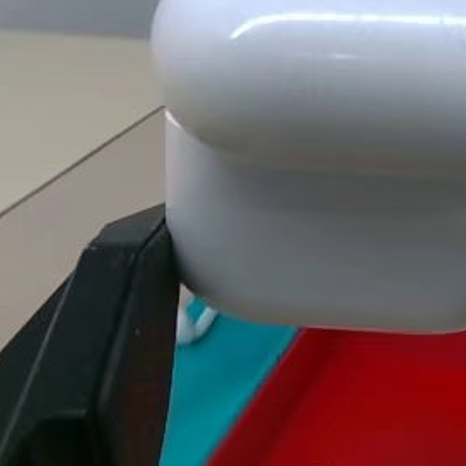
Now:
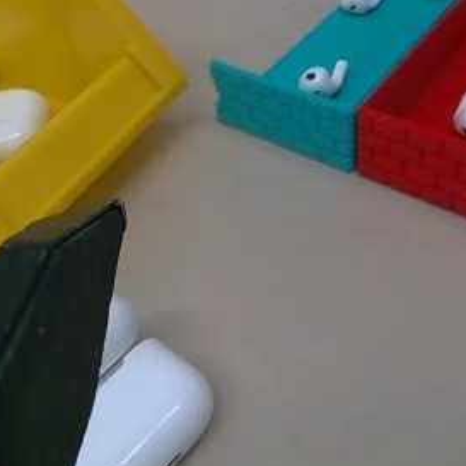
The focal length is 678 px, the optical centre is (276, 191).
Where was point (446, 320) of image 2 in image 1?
out of view
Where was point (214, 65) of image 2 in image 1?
out of view
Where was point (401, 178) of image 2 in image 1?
out of view
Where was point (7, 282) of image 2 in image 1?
on the gripper
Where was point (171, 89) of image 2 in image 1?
out of view
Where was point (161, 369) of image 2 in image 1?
out of view
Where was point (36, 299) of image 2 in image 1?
on the gripper
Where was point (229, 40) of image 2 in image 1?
hidden
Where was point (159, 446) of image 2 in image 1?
out of view
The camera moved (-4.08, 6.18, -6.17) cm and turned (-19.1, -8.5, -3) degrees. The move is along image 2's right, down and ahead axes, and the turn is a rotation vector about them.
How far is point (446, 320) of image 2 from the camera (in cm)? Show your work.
Match in image 1: out of view, so can't triangulate
Estimated depth: about 22.1 cm
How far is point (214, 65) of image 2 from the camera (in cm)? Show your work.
Match in image 1: out of view, so can't triangulate
Estimated depth: about 28.3 cm
